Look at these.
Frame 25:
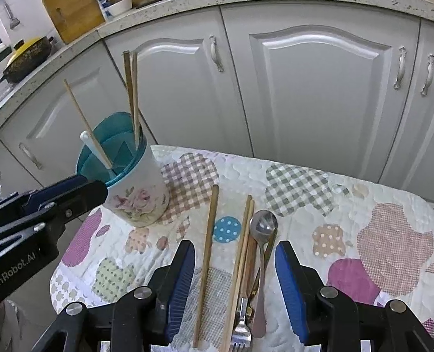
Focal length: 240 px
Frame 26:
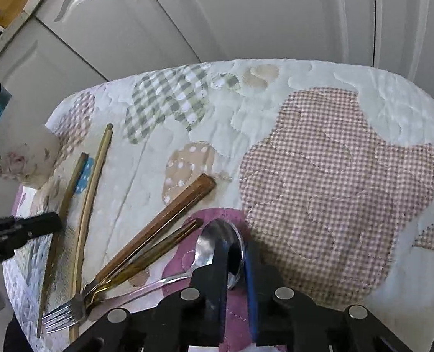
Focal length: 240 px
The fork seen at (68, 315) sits 0.16 m from the camera.
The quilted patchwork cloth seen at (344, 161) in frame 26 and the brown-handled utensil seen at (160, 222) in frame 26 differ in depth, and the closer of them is the quilted patchwork cloth.
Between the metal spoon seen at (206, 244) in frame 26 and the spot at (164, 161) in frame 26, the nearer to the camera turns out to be the metal spoon seen at (206, 244) in frame 26.
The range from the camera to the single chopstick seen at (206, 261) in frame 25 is 0.29 m.
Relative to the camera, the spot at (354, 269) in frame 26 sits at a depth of 0.10 m.
